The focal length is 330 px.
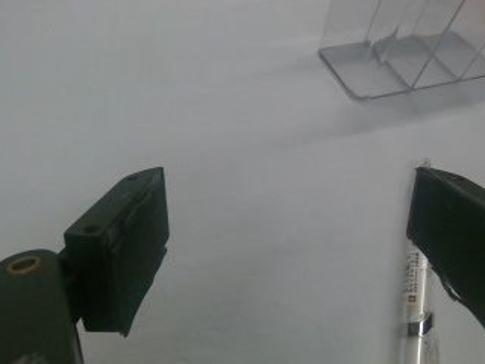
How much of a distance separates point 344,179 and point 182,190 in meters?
0.08

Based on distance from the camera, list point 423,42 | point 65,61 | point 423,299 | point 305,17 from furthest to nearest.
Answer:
point 305,17 > point 65,61 > point 423,42 > point 423,299

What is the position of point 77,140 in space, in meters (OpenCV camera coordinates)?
(-0.087, -0.022, 0.177)

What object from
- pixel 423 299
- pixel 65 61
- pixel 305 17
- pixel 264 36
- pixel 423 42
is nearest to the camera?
pixel 423 299

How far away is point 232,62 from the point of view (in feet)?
0.73

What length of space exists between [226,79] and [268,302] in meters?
0.14

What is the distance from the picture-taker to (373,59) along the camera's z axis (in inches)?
7.47

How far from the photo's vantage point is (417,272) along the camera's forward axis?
0.473 ft

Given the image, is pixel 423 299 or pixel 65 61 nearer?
pixel 423 299

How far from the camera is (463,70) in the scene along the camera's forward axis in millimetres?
215

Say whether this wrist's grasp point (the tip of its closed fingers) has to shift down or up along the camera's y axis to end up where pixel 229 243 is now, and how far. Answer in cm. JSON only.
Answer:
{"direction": "down", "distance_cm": 2.1}

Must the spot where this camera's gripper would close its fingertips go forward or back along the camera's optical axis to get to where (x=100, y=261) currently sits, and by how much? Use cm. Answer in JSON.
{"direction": "back", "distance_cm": 4.5}

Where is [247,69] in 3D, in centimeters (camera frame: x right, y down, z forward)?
(0.4, -7.6, 22.0)

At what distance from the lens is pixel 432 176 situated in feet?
0.29

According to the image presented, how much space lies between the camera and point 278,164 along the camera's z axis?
0.17m

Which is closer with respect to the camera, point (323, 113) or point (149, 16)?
point (323, 113)

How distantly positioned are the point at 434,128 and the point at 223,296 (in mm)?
162

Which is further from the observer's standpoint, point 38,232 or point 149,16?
point 149,16

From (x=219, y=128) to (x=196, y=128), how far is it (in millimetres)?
13

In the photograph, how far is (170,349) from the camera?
123 millimetres

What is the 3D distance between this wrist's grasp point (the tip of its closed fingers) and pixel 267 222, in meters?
0.04

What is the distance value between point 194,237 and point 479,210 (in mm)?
109

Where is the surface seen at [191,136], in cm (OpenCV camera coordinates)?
(-2.8, -2.6, 18.3)

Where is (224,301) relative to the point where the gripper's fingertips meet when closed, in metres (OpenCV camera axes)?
(-0.021, 0.042, 0.022)

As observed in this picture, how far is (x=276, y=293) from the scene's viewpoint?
5.37 inches

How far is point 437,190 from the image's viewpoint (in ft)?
0.28

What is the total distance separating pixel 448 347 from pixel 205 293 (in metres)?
0.10
